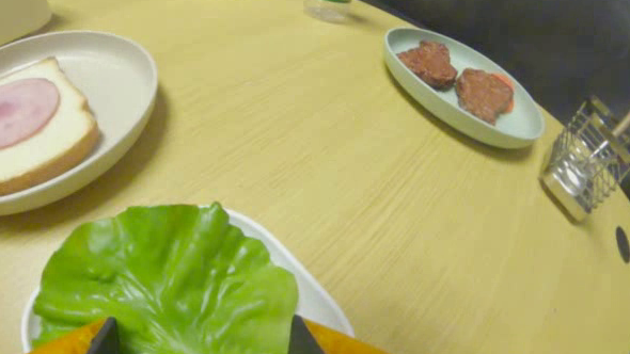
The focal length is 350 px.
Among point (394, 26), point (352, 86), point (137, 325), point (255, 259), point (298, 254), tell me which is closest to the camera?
point (137, 325)

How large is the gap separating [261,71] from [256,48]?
51 mm

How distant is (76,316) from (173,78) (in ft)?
0.750

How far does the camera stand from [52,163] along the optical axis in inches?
6.28

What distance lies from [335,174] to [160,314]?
150mm

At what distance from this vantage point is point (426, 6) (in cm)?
56.0

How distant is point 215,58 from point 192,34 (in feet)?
0.202

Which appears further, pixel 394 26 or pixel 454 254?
pixel 394 26

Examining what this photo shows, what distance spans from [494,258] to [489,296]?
1.39 inches

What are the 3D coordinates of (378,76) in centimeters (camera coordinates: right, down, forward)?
(7.1, -11.8, 34.7)

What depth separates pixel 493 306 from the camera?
0.200 m

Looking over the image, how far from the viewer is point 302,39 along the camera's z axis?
1.198 feet

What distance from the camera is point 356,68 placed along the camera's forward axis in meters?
0.346

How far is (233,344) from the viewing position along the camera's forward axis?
0.430ft

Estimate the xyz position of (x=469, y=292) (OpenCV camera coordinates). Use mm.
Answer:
(106, 81, 202)

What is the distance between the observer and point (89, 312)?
4.70 inches

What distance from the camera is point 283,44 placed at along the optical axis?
34.9 centimetres

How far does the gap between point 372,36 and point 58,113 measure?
380 millimetres

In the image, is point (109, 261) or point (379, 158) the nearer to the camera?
point (109, 261)

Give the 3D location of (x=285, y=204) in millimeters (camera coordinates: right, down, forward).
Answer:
(-17, 19, 209)

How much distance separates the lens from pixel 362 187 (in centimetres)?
23.5

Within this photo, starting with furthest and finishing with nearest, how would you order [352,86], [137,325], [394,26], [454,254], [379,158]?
[394,26], [352,86], [379,158], [454,254], [137,325]
